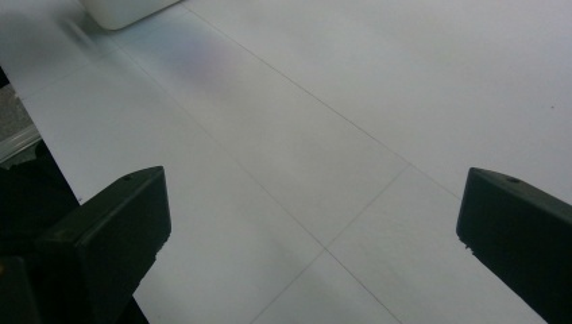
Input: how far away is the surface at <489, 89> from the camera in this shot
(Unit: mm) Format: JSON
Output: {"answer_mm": 256}
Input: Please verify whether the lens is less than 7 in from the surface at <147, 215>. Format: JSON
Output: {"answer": true}
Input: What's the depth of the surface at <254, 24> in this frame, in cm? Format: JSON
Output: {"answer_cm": 32.7}
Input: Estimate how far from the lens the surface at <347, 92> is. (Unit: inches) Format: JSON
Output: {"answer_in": 10.4}
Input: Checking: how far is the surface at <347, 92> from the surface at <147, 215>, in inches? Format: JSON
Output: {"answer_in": 8.8}
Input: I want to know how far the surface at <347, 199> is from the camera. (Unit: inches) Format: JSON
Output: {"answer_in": 8.3}
